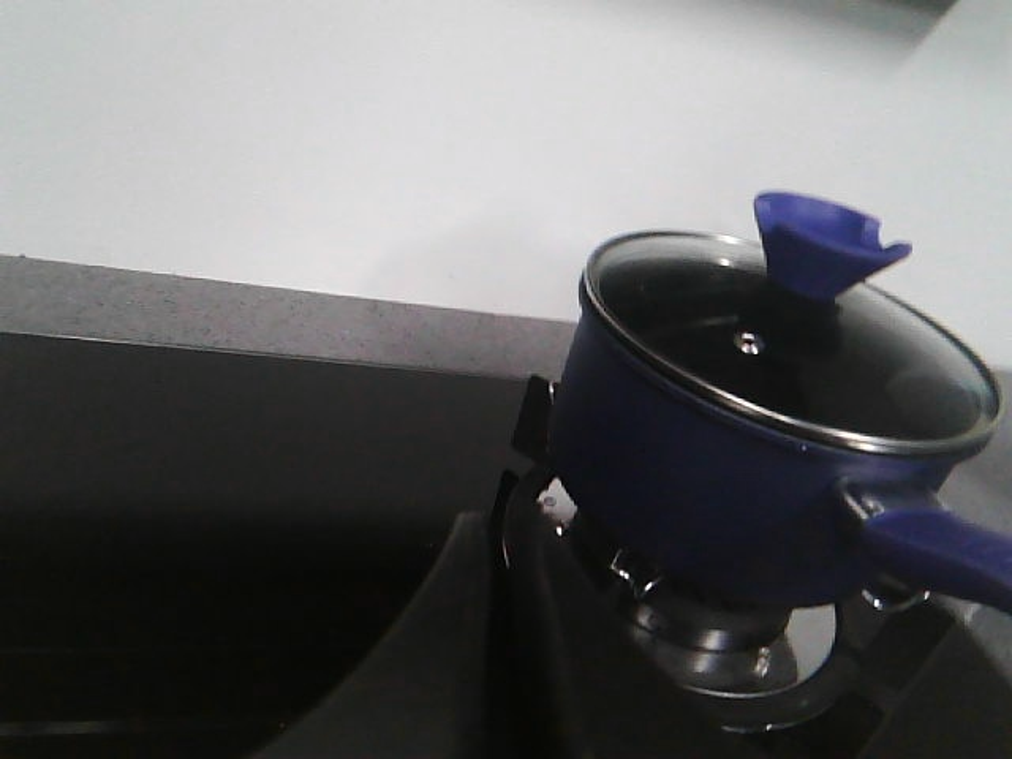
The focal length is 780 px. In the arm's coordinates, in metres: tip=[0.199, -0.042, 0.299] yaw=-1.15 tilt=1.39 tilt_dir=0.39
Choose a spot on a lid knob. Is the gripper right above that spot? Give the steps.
Lid knob: pixel (819, 244)
Going straight down, the gripper lands: below the image
Gap right in the image ≈ 0.115 m
Gap up in the image ≈ 0.176 m
Image right, in the arm's axes = (cos(yaw), sin(yaw)) = (cos(-1.15), sin(-1.15)) = (0.408, -0.913)
Image up, in the arm's axes = (-sin(yaw), cos(yaw)) = (0.913, 0.408)
Move = gap right × image right + gap up × image up = 0.115 × (0.408, -0.913) + 0.176 × (0.913, 0.408) = (0.208, -0.033) m
Goal = tip + move = (0.199, -0.042) + (0.208, -0.033) = (0.407, -0.075) m
Length of the move = √(0.208² + (-0.033)²) = 0.211 m
Lined up (within 0.02 m)? 0.211 ≥ 0.02, so no
